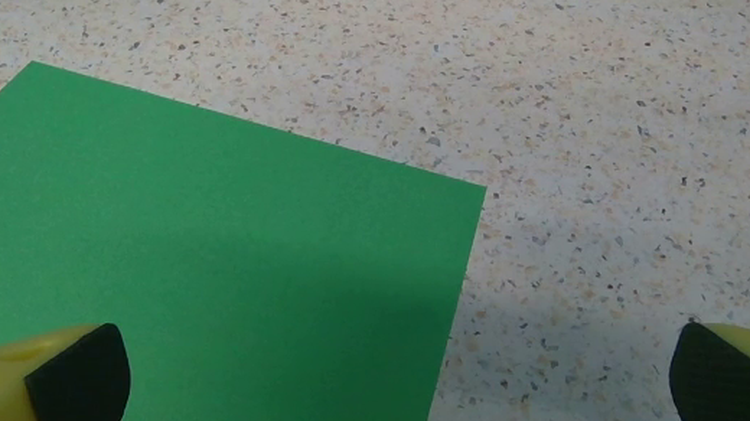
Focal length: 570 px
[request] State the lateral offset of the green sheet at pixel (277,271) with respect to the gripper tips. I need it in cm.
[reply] Around 3.8 centimetres left.
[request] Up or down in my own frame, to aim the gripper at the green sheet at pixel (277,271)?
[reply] Move down.
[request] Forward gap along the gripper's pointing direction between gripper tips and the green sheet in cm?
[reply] About 7.7 centimetres, forward only.
